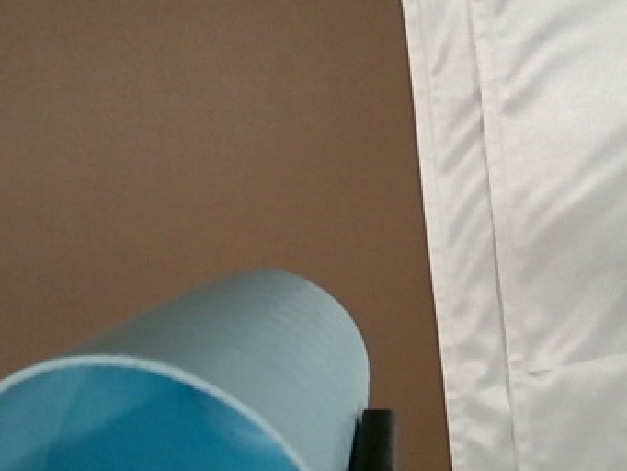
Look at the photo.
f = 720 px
How far from the camera would you say the surface at 353,76 is? Tell me briefly. -> Somewhere near 45.0 cm.
Identify the one closer to the camera: the surface at 295,387 or the surface at 188,45. Tell me briefly. -> The surface at 295,387, by the look of it.
depth from camera for the surface at 287,126
Tell me briefly. -> Looks like 46.3 cm.
Which is closer to where the photo was taken from, the surface at 282,394 or the surface at 24,311? Answer in a sentence. -> That's the surface at 282,394.
How far back from the lens is the surface at 4,22? Answer in a sentence. -> The surface at 4,22 sits about 48.5 cm away.
I want to know how far the surface at 188,45 is from the surface at 287,126. Tell me briefly. -> Somewhere around 8.2 cm.
